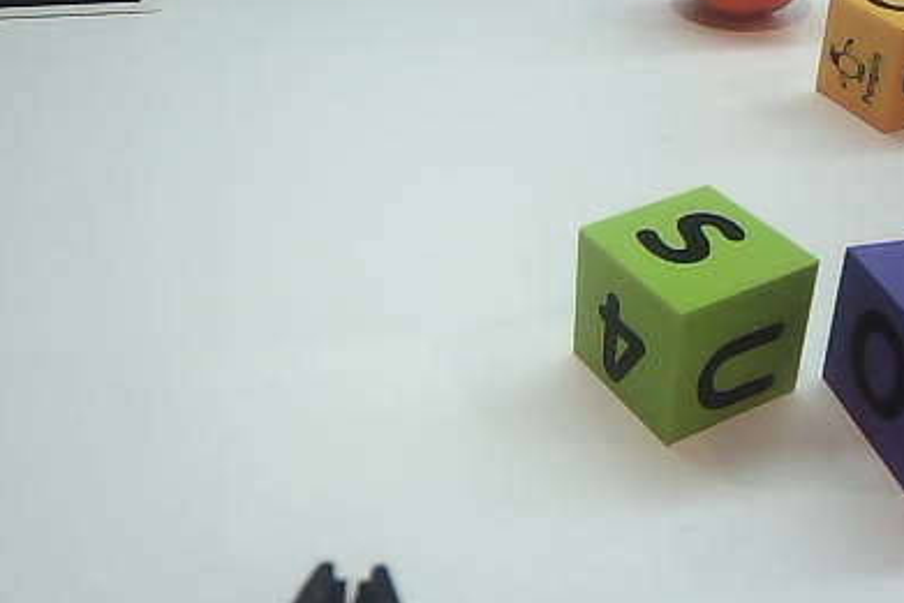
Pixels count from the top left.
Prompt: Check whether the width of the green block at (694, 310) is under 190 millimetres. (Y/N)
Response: Y

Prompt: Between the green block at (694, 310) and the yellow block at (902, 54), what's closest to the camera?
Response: the green block

